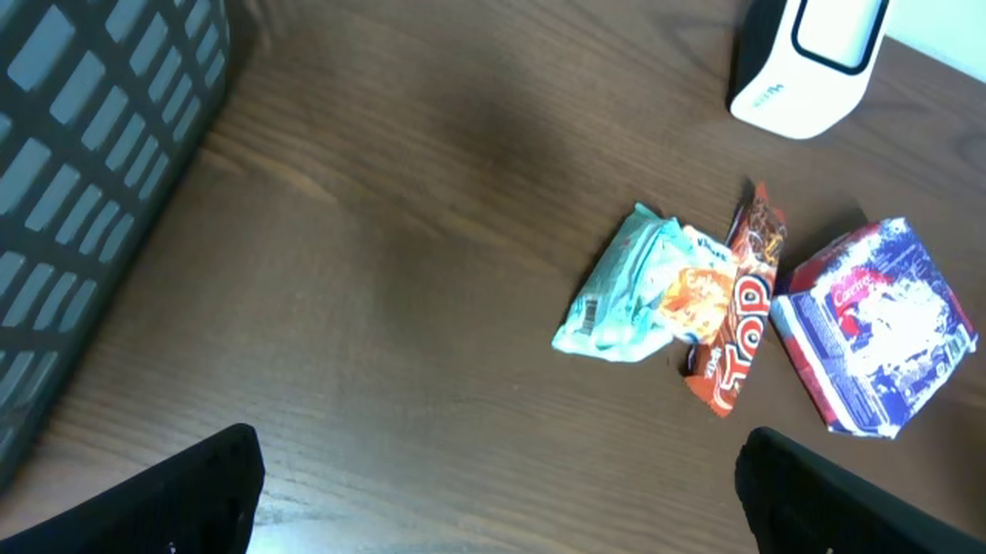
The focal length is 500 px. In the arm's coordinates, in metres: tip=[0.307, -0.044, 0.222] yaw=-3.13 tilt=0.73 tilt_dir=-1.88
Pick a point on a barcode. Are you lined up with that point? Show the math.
Barcode: at (590, 302)
Spot straight below the gripper: (395, 412)
Error right in the picture ≈ 0.123 m
Error up in the picture ≈ 0.072 m
Picture right, in the arm's axes = (cos(yaw), sin(yaw)) = (cos(-3.13), sin(-3.13)) = (-1.000, -0.012)
Picture up, in the arm's axes = (-sin(yaw), cos(yaw)) = (0.012, -1.000)
Move = error right × picture right + error up × picture up = 0.123 × (-1.000, -0.012) + 0.072 × (0.012, -1.000) = (-0.122, -0.073) m
Goal = tip + move = (0.307, -0.044) + (-0.122, -0.073) = (0.185, -0.117) m
Length of the move = √((-0.122)² + (-0.073)²) = 0.142 m
Lined up (within 0.02 m)? 0.142 ≥ 0.02, so no
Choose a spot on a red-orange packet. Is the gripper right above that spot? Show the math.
Red-orange packet: at (720, 360)
Spot straight below the gripper: (395, 412)
Error right in the picture ≈ 0.221 m
Error up in the picture ≈ 0.035 m
Picture right, in the arm's axes = (cos(yaw), sin(yaw)) = (cos(-3.13), sin(-3.13)) = (-1.000, -0.012)
Picture up, in the arm's axes = (-sin(yaw), cos(yaw)) = (0.012, -1.000)
Move = error right × picture right + error up × picture up = 0.221 × (-1.000, -0.012) + 0.035 × (0.012, -1.000) = (-0.221, -0.038) m
Goal = tip + move = (0.307, -0.044) + (-0.221, -0.038) = (0.086, -0.082) m
Length of the move = √((-0.221)² + (-0.038)²) = 0.224 m
Lined up (within 0.02 m)? 0.224 ≥ 0.02, so no
